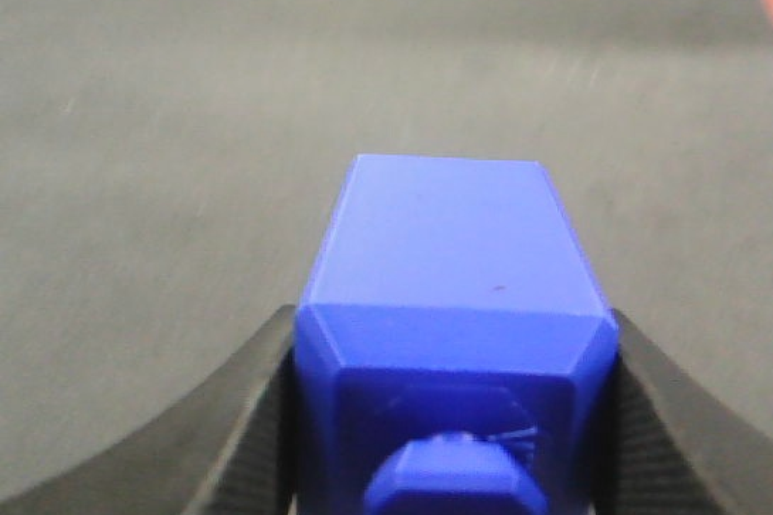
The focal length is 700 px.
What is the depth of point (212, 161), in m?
0.514
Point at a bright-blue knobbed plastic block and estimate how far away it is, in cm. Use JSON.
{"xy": [458, 332], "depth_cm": 9.8}
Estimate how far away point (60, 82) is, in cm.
58.8
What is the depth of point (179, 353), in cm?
38.6
